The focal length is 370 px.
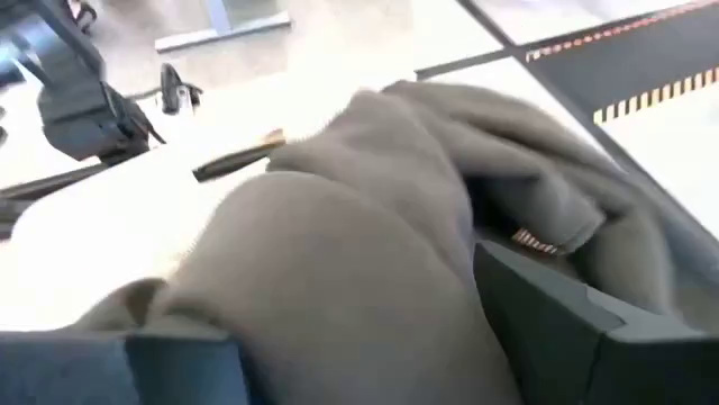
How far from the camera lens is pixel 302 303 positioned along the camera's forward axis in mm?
79

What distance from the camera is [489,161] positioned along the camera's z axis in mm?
154

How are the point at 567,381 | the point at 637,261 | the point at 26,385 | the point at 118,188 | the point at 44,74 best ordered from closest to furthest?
the point at 26,385 → the point at 567,381 → the point at 637,261 → the point at 44,74 → the point at 118,188

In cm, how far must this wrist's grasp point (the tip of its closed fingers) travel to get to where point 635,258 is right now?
12.5

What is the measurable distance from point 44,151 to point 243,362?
0.665 meters

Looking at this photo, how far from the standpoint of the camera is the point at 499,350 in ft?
0.291

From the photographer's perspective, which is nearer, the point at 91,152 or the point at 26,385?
the point at 26,385

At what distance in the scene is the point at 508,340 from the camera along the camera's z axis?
0.088 metres

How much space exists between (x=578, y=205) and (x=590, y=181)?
1.3 centimetres

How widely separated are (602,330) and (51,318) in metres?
0.518

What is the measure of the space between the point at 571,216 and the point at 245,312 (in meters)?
0.149

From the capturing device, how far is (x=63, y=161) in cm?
53.0

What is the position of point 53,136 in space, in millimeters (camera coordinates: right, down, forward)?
(-308, -68, 364)

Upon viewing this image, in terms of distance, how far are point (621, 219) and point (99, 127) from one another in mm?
449

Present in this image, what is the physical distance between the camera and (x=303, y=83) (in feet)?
1.930

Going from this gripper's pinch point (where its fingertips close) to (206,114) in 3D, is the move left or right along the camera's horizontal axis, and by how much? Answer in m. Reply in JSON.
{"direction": "left", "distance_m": 0.247}

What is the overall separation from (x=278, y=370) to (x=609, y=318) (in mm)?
61

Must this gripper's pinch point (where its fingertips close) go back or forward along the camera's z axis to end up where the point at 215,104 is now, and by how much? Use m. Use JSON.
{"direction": "forward", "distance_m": 0.464}

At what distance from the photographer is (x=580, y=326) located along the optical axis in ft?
0.205

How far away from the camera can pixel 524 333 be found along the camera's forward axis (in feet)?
0.265

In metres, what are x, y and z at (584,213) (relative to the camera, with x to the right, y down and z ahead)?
(0.100, 0.004, 0.161)

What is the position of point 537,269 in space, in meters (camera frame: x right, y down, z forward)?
(0.041, 0.015, 0.083)

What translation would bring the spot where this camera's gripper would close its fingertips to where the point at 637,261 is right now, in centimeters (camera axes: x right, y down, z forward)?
(11.4, 0.7, 5.2)

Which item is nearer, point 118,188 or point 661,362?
point 661,362

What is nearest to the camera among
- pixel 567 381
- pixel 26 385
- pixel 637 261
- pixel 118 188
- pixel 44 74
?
pixel 26 385

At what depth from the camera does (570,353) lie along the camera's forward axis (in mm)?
65
